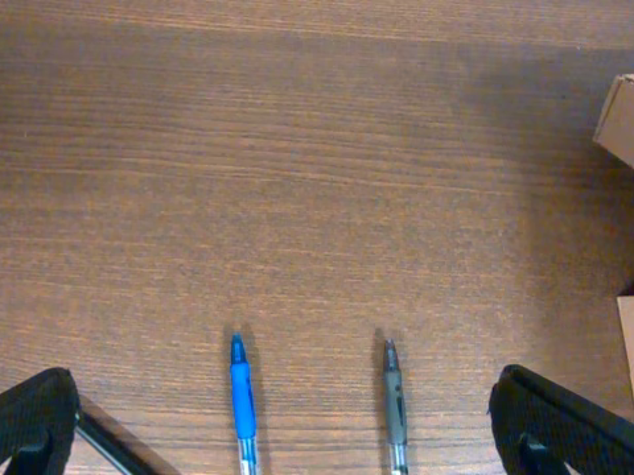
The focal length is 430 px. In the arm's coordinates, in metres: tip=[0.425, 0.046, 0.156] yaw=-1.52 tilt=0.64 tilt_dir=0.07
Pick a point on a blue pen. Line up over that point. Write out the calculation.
Blue pen: pixel (242, 387)
Spot straight below the gripper: (294, 345)
Error right in the picture ≈ -0.029 m
Error up in the picture ≈ -0.024 m
Picture right, in the arm's axes = (cos(yaw), sin(yaw)) = (cos(-1.52), sin(-1.52)) = (0.051, -0.999)
Picture up, in the arm's axes = (-sin(yaw), cos(yaw)) = (0.999, 0.051)
Move = error right * picture right + error up * picture up = -0.029 * (0.051, -0.999) + (-0.024) * (0.999, 0.051) = (-0.025, 0.028) m
New position = tip + move = (0.425, 0.046) + (-0.025, 0.028) = (0.400, 0.074) m
Length of the move = sqrt((-0.025)^2 + 0.028^2) = 0.038 m
Lined up before moving (within 0.02 m)? 0.038 >= 0.02, so no
